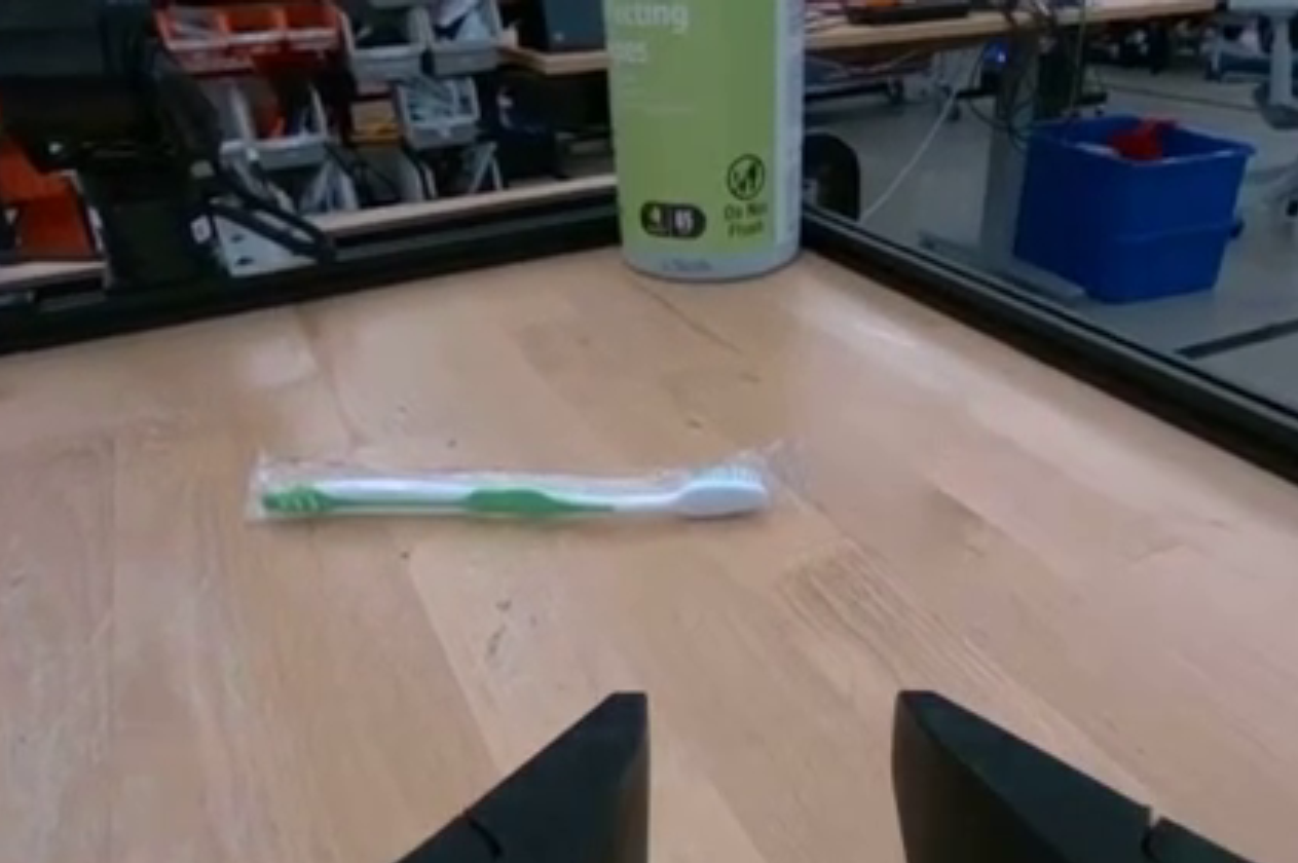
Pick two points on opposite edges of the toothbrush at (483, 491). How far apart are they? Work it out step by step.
True size ≈ 19.1 cm
Edges: (263, 491), (769, 491)
Size in pixels = 769 − 263 = 506 px
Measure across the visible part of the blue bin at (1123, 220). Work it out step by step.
True size ≈ 55.4 cm
Edges: (1023, 189), (1231, 234)
Size in pixels = √((1231 − 1023)² + (234 − 189)²) = 213 px
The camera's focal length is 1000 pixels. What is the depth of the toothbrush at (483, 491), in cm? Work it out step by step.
Distance = focal length × true size ÷ size in pixels = 1000 × 19.1 ÷ 506 = 37.7 cm
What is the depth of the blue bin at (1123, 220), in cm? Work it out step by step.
Distance = focal length × true size ÷ size in pixels = 1000 × 55.4 ÷ 213 = 260.1 cm
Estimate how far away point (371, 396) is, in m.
0.456
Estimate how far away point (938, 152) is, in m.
3.992
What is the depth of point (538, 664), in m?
0.294
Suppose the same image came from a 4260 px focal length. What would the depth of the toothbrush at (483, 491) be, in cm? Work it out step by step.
Distance = focal length × true size ÷ size in pixels = 4260 × 19.1 ÷ 506 = 160.8 cm
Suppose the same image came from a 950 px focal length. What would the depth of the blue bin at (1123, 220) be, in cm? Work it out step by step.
Distance = focal length × true size ÷ size in pixels = 950 × 55.4 ÷ 213 = 247.1 cm
